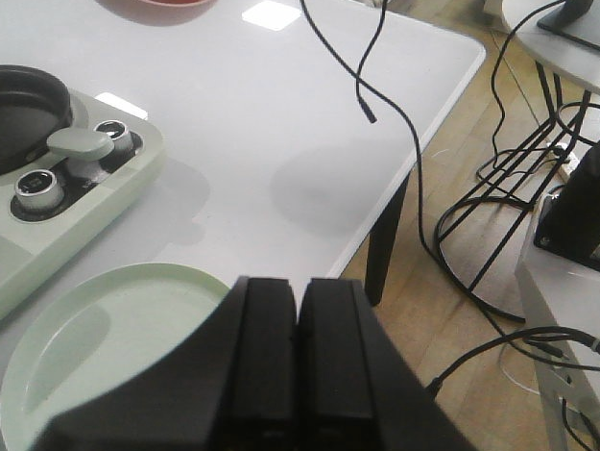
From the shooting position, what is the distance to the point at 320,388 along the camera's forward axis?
76mm

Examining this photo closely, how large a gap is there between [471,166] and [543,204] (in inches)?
53.85

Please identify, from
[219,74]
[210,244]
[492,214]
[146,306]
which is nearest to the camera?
[146,306]

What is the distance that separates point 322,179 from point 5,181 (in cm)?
30.8

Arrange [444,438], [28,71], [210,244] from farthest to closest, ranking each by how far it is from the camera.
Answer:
[28,71] → [210,244] → [444,438]

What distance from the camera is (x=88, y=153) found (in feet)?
1.28

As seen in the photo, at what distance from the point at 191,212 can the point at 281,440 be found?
0.43m

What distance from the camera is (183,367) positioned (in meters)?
0.08

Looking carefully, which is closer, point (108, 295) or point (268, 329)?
point (268, 329)

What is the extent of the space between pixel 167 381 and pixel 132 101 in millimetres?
597

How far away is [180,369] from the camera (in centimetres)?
7.6

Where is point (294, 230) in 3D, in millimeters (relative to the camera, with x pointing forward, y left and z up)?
(481, 6, -5)

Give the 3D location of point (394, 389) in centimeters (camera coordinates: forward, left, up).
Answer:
(7.6, -1.5, -2.6)

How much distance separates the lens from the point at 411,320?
1.36m

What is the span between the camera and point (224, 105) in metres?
0.61

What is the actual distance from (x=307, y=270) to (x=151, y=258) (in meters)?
0.15

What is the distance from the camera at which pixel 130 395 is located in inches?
2.70

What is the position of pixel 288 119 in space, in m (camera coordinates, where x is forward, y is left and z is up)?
(0.597, 0.015, 0.135)

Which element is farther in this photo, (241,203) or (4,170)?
(241,203)

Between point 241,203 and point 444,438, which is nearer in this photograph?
point 444,438

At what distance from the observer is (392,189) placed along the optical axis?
20.79 inches

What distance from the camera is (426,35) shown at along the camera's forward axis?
30.28 inches

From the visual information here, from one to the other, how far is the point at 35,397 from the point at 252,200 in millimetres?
257
